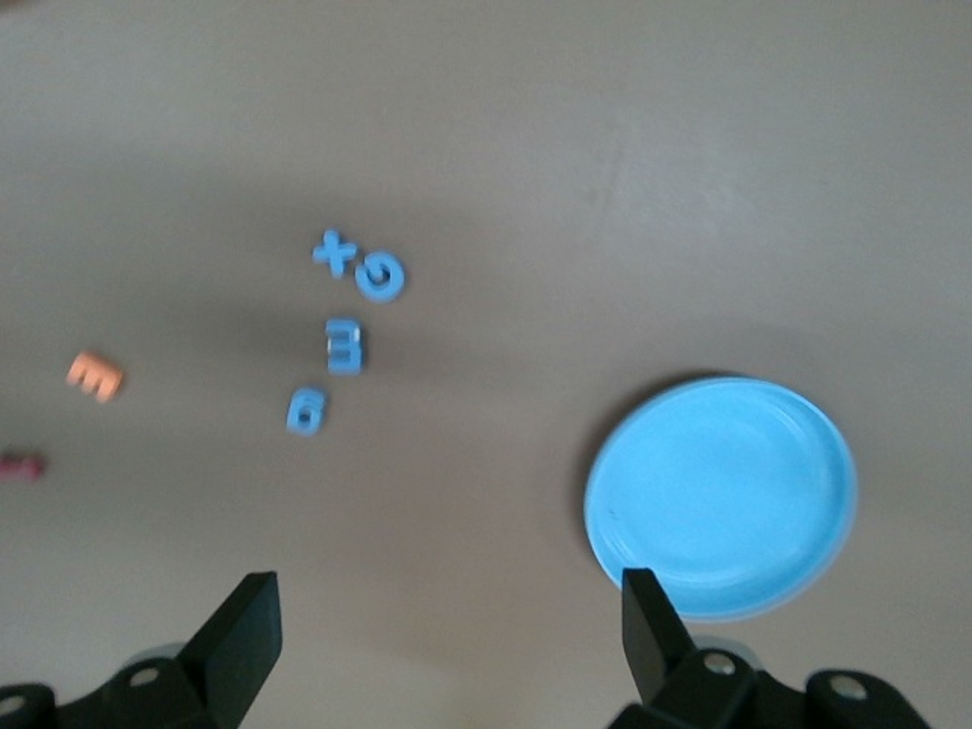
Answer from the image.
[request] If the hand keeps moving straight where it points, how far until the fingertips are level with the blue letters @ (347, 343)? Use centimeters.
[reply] Close to 26.5 centimeters.
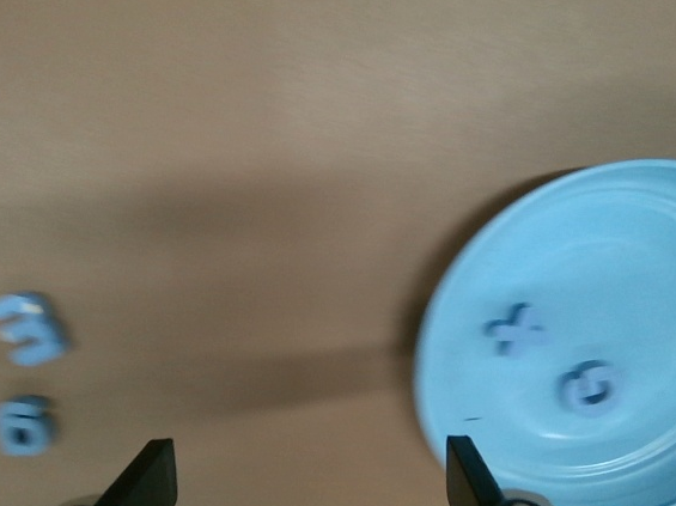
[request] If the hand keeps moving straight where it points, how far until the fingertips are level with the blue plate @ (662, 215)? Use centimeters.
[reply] Close to 7.1 centimeters.
